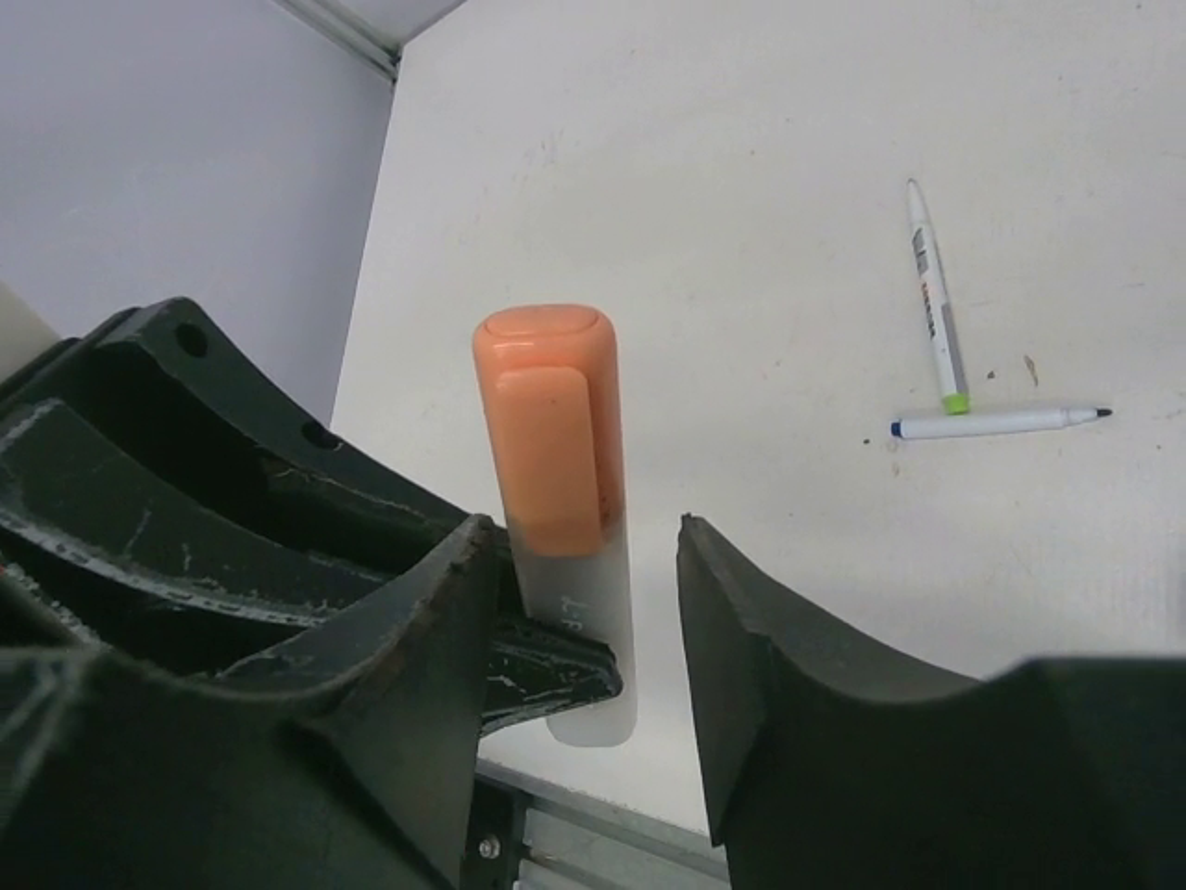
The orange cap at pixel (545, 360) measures 2.2 centimetres across.
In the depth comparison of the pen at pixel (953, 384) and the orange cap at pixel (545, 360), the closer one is the orange cap.
